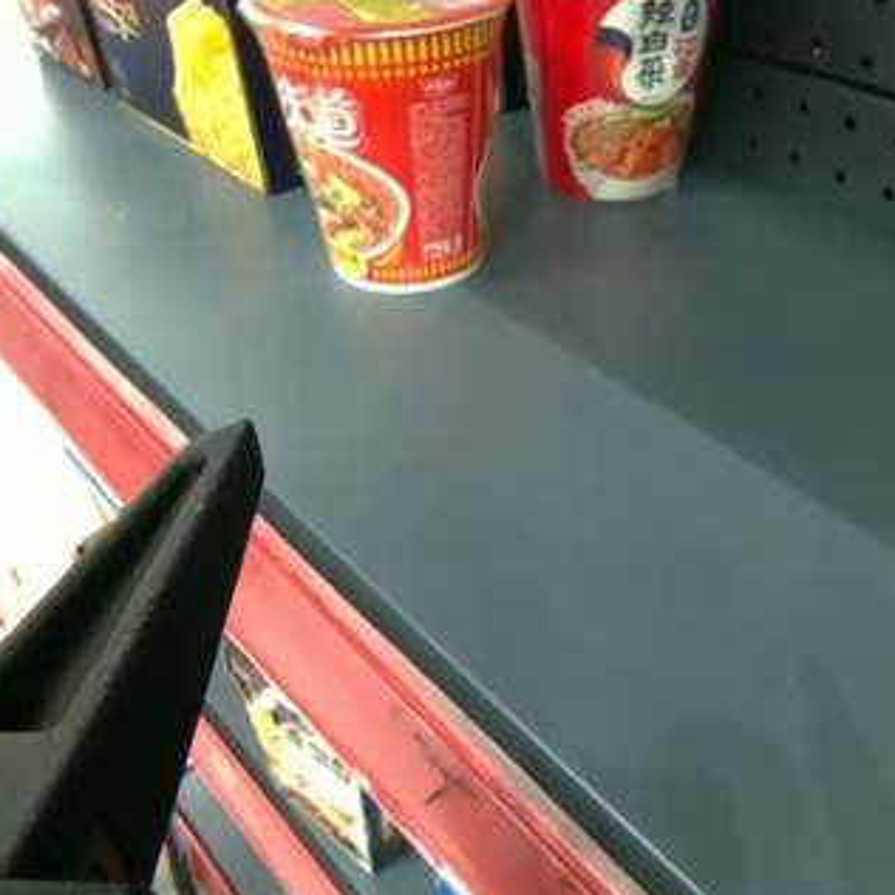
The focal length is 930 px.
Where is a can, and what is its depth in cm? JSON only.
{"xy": [613, 26], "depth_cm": 40.6}
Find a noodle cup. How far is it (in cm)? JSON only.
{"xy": [380, 46], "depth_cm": 32.6}
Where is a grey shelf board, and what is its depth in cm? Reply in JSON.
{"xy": [621, 451], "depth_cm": 32.8}
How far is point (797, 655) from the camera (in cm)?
27.0
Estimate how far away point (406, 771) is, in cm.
28.3
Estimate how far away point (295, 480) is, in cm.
32.4
